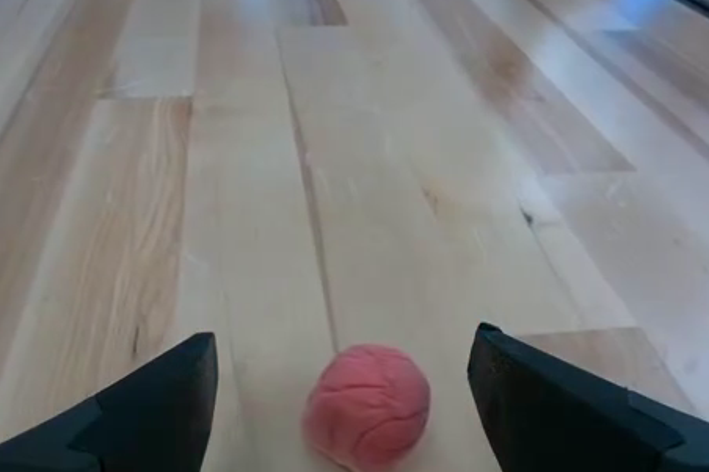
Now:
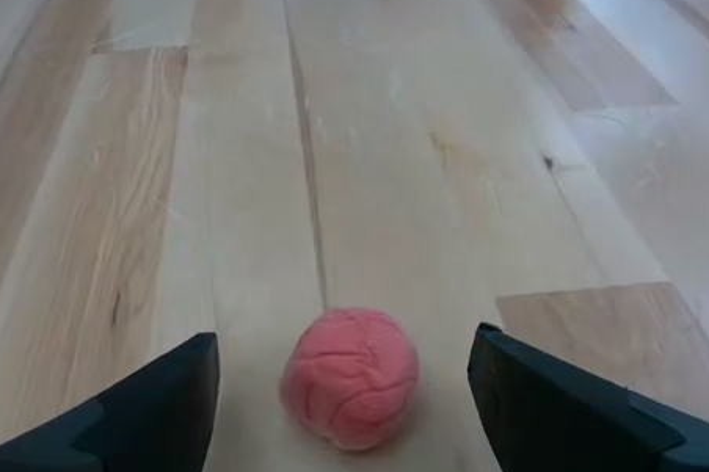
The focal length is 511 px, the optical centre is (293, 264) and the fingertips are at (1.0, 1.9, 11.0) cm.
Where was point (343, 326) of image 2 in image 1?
[364, 361]
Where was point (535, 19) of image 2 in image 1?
[509, 90]
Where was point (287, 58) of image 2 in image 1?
[288, 113]
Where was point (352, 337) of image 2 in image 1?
[373, 371]
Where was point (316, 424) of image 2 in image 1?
[337, 453]
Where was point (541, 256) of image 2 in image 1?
[527, 302]
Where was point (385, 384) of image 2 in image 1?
[404, 414]
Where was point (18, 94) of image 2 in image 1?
[27, 134]
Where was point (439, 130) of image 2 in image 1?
[431, 185]
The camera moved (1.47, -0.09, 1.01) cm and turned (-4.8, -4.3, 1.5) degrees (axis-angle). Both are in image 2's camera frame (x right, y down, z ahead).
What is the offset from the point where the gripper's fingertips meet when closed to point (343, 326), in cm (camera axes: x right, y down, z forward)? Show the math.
Same point in image 1: (364, 361)
Lens distortion: small
Corrected for the turn = (364, 361) rotated by (4.8, 4.3, -1.5) degrees = (404, 316)
Disparity in x = 404 - 343 = 61 px
Pixels from centre = 404 - 293 = 111 px
Depth = (focal length * move right - pixels from centre * move ahead) / disparity = (511 * 1.47 - 111 * 1.01) / 61 = (751.17 - 112.11) / 61 = 639.06 / 61 = 10.5 cm
Right of the camera = (x - centre x) * depth / focal length = (343 - 293) * 10.5 / 511 = 1.0 cm
Down from the camera = (y - centre y) * depth / focal length = (326 - 264) * 10.5 / 511 = 1.3 cm
Offset = (right, down, depth) - fingertips = (1.0, 1.3, 10.5) - (1.0, 1.9, 11.0) = (0.0, -0.6, -0.5) cm
Between the fingers? yes
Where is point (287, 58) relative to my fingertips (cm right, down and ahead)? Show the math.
Same point in image 1: (288, 113)
Lens distortion: small
Corrected for the turn = (288, 113) rotated by (4.8, 4.3, -1.5) degrees = (322, 64)
Disparity in x = 322 - 287 = 35 px
Pixels from centre = 322 - 293 = 29 px
Depth = (focal length * move right - pixels from centre * move ahead) / disparity = (511 * 1.47 - 29 * 1.01) / 35 = (751.17 - 29.29) / 35 = 721.88 / 35 = 20.6 cm
Right of the camera = (x - centre x) * depth / focal length = (287 - 293) * 20.6 / 511 = -0.2 cm
Down from the camera = (y - centre y) * depth / focal length = (58 - 264) * 20.6 / 511 = -8.3 cm
Offset = (right, down, depth) - fingertips = (-0.2, -8.3, 20.6) - (1.0, 1.9, 11.0) = (-1.2, -10.2, 9.6) cm
Between the fingers? no
